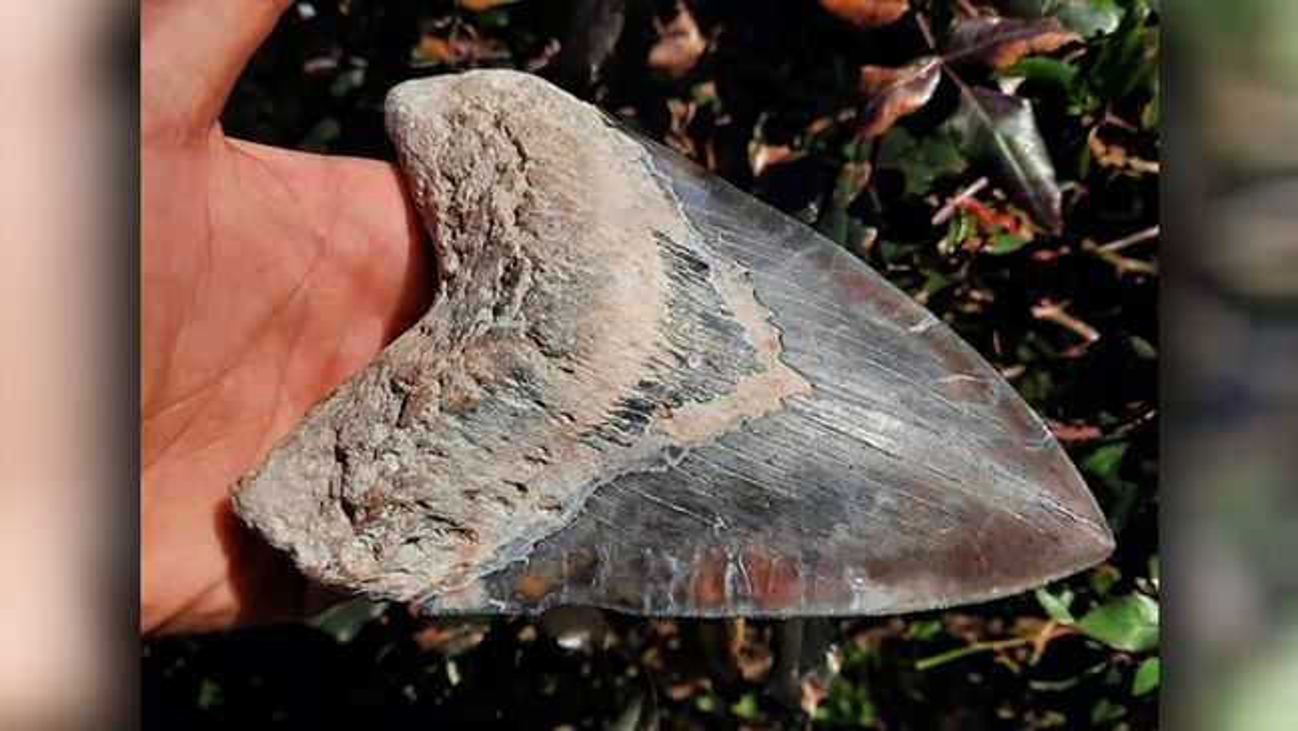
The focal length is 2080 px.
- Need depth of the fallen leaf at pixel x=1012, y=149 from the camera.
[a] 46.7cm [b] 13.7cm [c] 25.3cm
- a
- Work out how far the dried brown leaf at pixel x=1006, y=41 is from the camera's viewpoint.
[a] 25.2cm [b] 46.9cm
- b
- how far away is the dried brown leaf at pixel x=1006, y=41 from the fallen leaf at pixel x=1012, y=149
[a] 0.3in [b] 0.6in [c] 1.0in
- c
